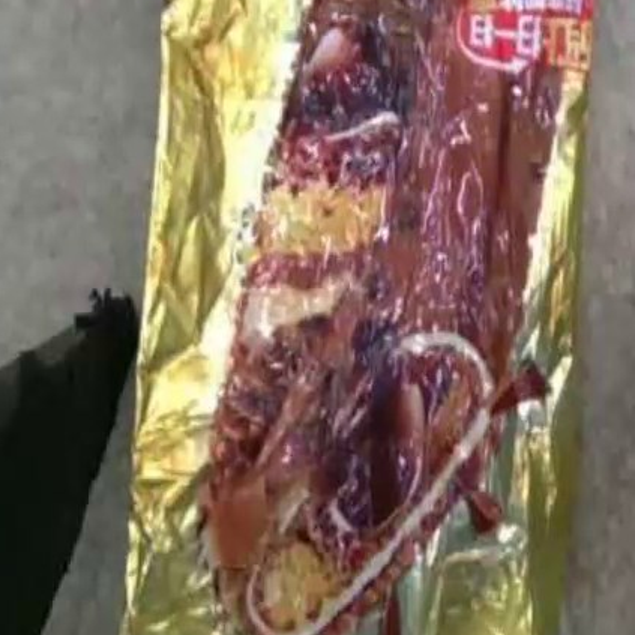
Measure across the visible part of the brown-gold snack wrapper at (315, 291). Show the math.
True span ≈ 6.8 cm
Endpoints: (145, 286), (576, 300)
Span in the image = √((576 - 145)² + (300 - 286)²) = 431 px
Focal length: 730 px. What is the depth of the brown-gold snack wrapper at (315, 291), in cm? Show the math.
Depth = focal length × true span / span in the image = 730 × 6.8 / 431 = 11.5 cm
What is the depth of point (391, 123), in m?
0.118
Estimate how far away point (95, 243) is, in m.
0.120
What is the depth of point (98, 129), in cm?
12.2
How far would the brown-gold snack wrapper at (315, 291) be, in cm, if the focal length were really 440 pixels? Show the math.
Depth = focal length × true span / span in the image = 440 × 6.8 / 431 = 6.9 cm
